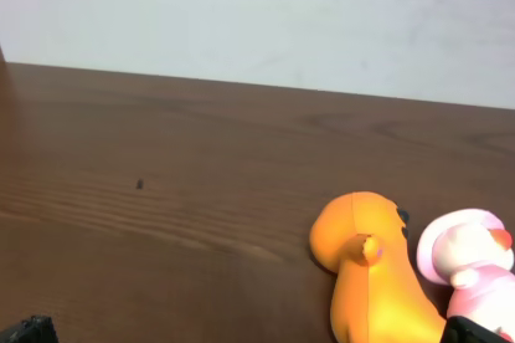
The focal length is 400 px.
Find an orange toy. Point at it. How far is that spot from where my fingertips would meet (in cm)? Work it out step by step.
Where the fingertips would meet: at (237, 338), depth ≈ 9.5 cm
Orange toy: at (389, 323), depth ≈ 22.3 cm
Forward = object depth - fingertip depth = 22.3 - 9.5 = 12.8 cm
Right of the fingertips ≈ 8.3 cm
Down from the fingertips ≈ 3.7 cm
Distance = √(forward² + right² + down²) = √(12.8² + 8.3² + 3.7²) = 15.7 cm
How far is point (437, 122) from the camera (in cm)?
52.3
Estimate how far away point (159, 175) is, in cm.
41.8
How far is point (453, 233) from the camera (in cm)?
28.8
